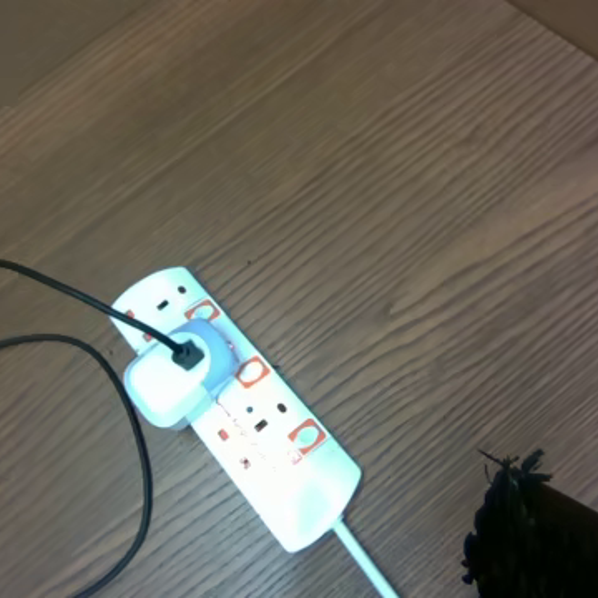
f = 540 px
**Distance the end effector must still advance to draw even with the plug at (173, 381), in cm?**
20.4 cm ahead.

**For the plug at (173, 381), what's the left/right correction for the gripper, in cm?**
3.3 cm left or so.

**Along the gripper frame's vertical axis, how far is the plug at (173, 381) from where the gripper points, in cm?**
The gripper should go 11.1 cm down.

